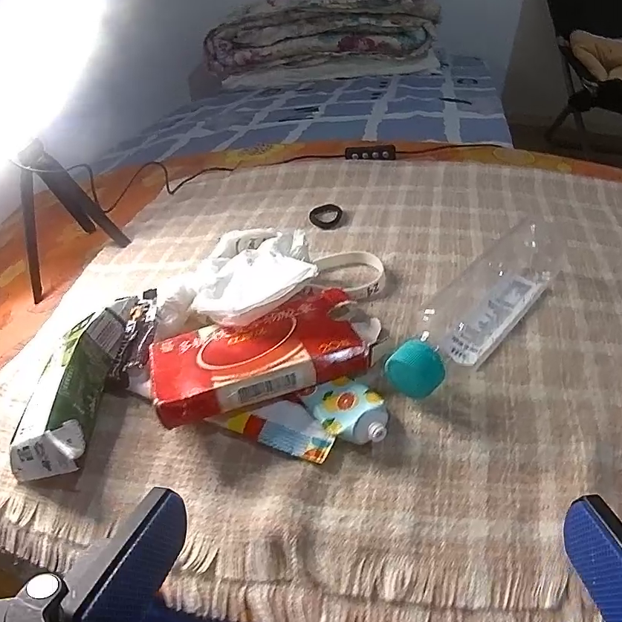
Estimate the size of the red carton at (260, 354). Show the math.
Real span: about 13.5 cm
Edge pixels: (152, 388), (352, 326)
Span in the image = sqrt((352 - 152)^2 + (388 - 326)^2) = 209 px
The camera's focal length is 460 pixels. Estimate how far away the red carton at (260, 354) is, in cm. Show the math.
Depth = focal length * real span / span in the image = 460 * 13.5 / 209 = 29.7 cm
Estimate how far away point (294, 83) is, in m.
1.216
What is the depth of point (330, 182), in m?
0.530
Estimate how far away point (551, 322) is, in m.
0.335
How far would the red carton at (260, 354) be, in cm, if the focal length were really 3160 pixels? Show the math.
Depth = focal length * real span / span in the image = 3160 * 13.5 / 209 = 204.1 cm
